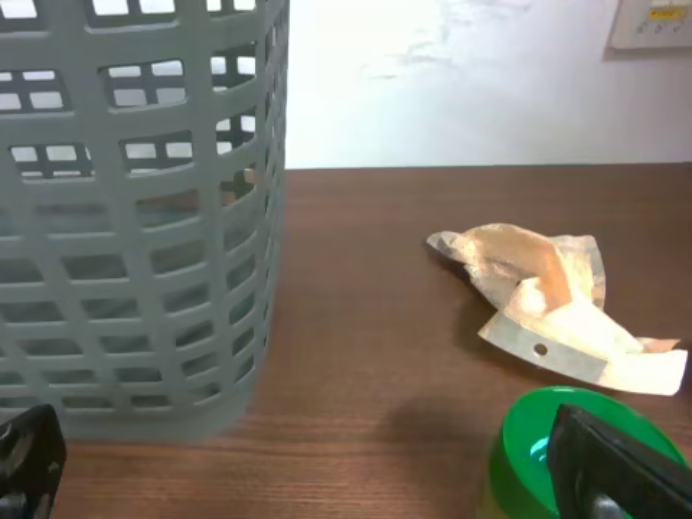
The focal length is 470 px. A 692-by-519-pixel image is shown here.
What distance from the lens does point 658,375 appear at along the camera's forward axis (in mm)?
278

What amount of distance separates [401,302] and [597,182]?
0.351 meters

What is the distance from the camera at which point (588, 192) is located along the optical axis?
0.563 m

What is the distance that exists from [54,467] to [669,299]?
0.449 m

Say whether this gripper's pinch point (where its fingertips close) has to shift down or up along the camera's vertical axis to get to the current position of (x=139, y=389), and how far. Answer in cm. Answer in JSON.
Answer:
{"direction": "down", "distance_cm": 3.2}

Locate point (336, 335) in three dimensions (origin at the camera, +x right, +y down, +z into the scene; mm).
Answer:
(-8, 57, 351)

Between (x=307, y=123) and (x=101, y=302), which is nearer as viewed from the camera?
(x=101, y=302)

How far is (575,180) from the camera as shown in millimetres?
589

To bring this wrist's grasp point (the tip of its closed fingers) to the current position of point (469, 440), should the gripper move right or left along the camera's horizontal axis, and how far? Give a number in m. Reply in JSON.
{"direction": "right", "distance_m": 0.080}

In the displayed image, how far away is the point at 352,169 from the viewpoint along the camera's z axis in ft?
1.993

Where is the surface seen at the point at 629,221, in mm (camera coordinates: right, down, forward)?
(294, -40, 508)

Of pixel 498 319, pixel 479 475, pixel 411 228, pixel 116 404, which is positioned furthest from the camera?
pixel 411 228

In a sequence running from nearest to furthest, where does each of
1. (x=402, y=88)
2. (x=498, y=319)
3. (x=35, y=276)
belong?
1. (x=35, y=276)
2. (x=498, y=319)
3. (x=402, y=88)

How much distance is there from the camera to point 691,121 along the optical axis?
600mm

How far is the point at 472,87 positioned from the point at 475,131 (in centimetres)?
5.7

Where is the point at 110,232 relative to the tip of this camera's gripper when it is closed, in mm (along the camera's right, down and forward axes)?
(-81, -45, 75)

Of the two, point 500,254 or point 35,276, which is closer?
point 35,276

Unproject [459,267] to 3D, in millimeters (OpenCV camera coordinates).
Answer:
(101, 7, 429)

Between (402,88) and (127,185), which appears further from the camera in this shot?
(402,88)

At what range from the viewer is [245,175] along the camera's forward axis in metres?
0.196

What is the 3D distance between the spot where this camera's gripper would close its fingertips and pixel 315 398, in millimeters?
214

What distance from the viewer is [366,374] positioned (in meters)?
0.320

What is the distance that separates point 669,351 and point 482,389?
106 millimetres

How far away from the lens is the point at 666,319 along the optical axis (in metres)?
0.377

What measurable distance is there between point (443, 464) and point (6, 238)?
241mm

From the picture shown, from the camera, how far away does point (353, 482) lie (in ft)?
0.839

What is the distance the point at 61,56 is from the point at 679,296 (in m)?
0.456
